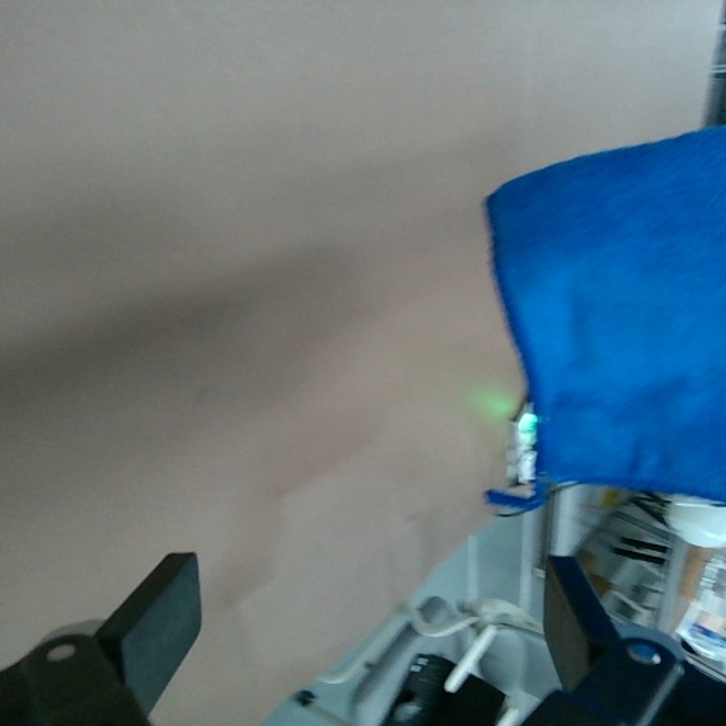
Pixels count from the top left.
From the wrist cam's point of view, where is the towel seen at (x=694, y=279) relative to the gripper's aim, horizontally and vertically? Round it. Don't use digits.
thirteen centimetres to the right; nine centimetres up

